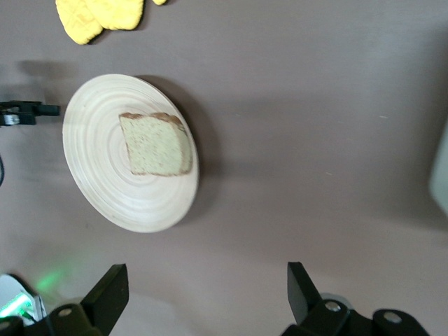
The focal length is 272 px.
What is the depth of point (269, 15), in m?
0.378
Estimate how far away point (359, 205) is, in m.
0.415
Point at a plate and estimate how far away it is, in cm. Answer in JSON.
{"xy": [105, 189], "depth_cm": 56.3}
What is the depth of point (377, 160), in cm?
38.6
